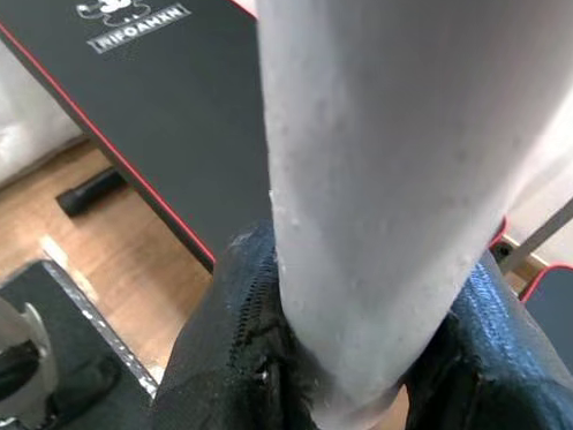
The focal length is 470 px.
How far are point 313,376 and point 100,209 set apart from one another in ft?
3.098

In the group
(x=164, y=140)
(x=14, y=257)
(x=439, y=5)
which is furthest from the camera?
(x=14, y=257)

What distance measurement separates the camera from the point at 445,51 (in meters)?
0.045

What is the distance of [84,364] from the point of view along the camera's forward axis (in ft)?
2.575

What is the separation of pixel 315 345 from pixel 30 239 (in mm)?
969

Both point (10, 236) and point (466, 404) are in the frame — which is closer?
point (466, 404)

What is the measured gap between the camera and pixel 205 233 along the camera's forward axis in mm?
437

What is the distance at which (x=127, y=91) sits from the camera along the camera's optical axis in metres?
0.511

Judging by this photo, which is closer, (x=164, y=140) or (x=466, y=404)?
(x=466, y=404)

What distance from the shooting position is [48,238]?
2.961ft

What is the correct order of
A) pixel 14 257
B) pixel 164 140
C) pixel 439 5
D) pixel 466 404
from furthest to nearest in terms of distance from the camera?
pixel 14 257 > pixel 164 140 > pixel 466 404 > pixel 439 5

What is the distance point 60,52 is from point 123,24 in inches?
3.27

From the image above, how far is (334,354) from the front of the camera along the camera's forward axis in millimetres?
66

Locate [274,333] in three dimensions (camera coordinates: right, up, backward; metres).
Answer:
(-0.002, -0.016, -0.065)

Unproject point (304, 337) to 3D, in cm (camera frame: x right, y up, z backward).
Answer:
(0.3, -1.7, -6.6)

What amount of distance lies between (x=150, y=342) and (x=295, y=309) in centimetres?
82.4

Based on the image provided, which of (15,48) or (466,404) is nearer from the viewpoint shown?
(466,404)

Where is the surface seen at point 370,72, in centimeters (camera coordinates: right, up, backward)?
(0.9, 1.5, -4.8)

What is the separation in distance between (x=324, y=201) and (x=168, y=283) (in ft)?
2.812

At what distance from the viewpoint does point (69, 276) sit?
0.872 meters

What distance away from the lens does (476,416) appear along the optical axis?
62 mm

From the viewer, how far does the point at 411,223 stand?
59mm
